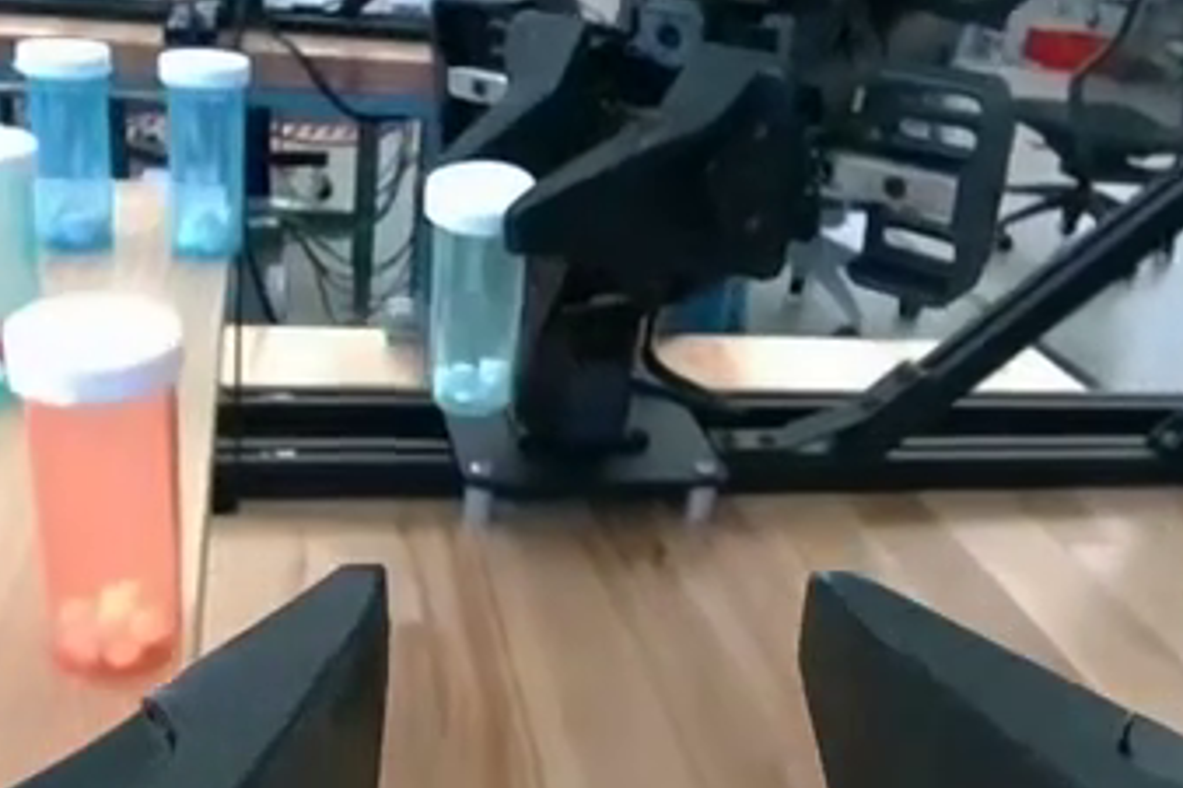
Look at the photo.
**Question:** From the camera, how far is the white cap at (92,344)?
**Answer:** 16.9 centimetres

**Question:** Measure the width of the white cap at (92,344) from the image.
**Answer:** 2.5 centimetres

